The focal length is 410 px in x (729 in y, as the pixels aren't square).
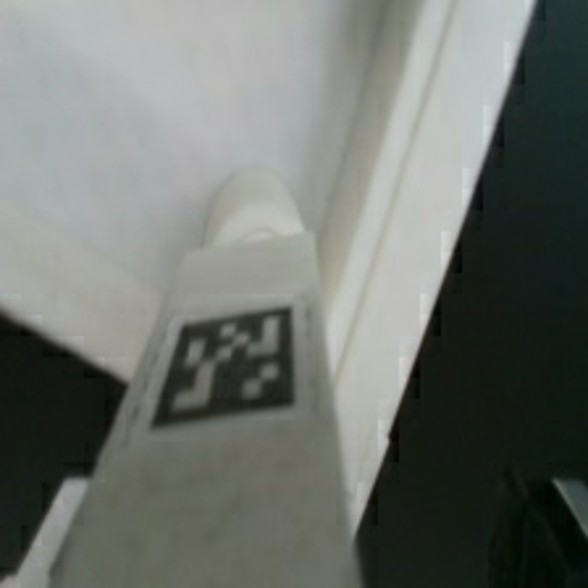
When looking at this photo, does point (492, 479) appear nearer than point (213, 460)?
No

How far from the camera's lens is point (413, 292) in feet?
0.398

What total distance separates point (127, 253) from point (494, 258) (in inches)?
5.12

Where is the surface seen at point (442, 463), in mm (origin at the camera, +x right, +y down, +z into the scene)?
(60, 41, 173)

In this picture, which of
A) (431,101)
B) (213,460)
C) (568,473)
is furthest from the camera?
(568,473)

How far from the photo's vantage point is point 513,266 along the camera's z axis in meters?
0.159

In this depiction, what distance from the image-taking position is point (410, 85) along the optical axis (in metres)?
0.109

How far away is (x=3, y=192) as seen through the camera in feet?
0.394

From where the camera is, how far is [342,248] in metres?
0.121

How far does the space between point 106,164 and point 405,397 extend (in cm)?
11.6

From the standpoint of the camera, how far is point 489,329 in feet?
0.535

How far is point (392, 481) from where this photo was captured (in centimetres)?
17.0

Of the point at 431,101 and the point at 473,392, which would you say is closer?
the point at 431,101

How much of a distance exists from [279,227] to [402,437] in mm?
83

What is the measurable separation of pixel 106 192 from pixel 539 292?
6.23 inches

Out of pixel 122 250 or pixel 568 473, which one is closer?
pixel 122 250

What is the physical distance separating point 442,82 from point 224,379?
0.078 metres

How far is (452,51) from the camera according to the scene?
0.356 ft

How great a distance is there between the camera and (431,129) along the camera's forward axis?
112 millimetres

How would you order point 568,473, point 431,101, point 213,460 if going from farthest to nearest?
point 568,473, point 431,101, point 213,460

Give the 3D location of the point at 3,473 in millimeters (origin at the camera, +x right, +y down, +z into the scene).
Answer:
(-98, 35, 139)

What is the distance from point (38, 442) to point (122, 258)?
0.155 ft

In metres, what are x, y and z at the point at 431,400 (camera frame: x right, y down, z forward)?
(0.053, 0.025, 0.165)
